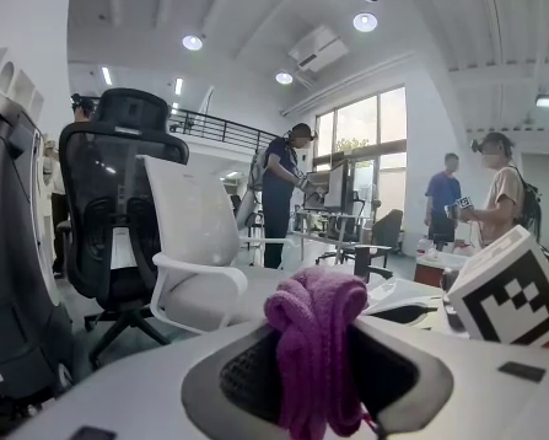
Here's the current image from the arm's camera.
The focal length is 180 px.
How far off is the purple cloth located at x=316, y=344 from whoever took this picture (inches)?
2.7 in
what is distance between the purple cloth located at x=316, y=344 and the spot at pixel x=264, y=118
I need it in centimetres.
663.7 cm
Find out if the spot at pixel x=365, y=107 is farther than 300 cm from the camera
yes
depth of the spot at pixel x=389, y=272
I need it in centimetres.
40.4 cm
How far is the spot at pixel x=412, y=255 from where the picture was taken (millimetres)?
3289 mm
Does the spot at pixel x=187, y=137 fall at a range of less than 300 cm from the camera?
no
